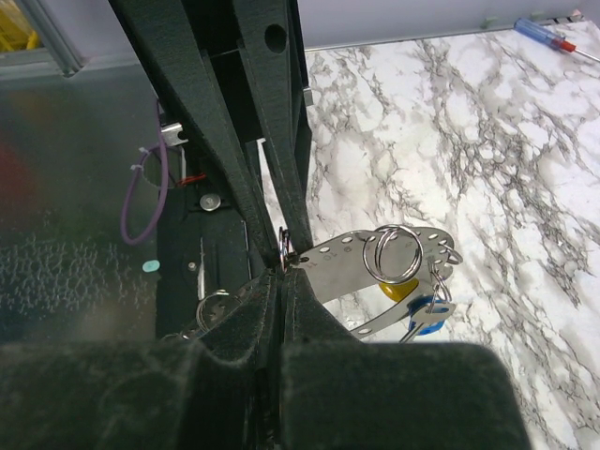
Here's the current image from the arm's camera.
**Say the depth of the spot at (x=529, y=75).
A. 31.4 centimeters
B. 66.5 centimeters**
B

**From where this photo was taken, how far away is the spot at (x=557, y=85)?
A. 65.2 centimeters
B. 32.0 centimeters
C. 132.8 centimeters
D. 15.7 centimeters**
A

**what's the gap in depth from the spot at (x=303, y=285) to the spot at (x=282, y=197)
In centimeters, please.**
2.3 centimeters.

**How far into the scene is the spot at (x=232, y=212), counting from the camera?
A. 101.3 centimeters
B. 54.2 centimeters**
B

**Check whether the spot at (x=154, y=371) lies at a greater depth than the spot at (x=382, y=188).
A. No
B. Yes**
A

